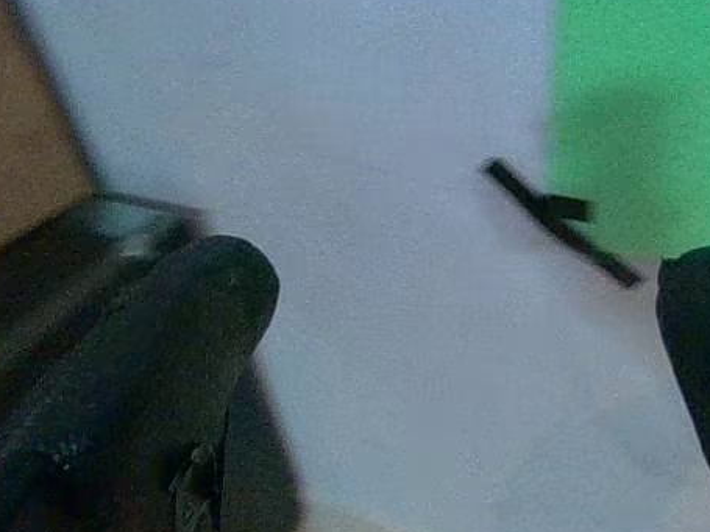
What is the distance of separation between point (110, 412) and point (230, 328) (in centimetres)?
2.5

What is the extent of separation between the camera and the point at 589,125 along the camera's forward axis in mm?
357

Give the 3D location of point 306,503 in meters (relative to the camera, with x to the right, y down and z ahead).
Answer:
(-0.064, 0.326, 0.900)

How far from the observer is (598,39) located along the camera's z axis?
0.320 meters

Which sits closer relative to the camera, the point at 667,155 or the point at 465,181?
the point at 667,155

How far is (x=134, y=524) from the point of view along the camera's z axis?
0.066 meters

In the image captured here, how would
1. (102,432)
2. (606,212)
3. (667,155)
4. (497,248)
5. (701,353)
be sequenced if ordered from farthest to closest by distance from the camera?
(497,248)
(606,212)
(667,155)
(701,353)
(102,432)

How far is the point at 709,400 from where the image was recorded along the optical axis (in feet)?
0.272

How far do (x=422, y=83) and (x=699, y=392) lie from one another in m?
0.339

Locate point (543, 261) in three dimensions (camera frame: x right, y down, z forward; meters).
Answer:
(0.136, -0.003, 0.446)

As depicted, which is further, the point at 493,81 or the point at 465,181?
the point at 465,181

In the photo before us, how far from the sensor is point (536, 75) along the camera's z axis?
35.2cm

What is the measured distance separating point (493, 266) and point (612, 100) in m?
0.167

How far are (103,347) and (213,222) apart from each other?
556mm

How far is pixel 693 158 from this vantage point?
34.2 cm

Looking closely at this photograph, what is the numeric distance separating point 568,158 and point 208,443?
0.347 m

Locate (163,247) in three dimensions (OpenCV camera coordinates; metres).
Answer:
(-0.165, -0.017, 0.566)

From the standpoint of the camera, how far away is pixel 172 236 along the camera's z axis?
579mm

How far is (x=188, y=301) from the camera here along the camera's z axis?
0.080 metres

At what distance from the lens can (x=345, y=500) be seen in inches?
36.04

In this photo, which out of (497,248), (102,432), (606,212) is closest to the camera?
(102,432)

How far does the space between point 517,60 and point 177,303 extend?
32.0cm
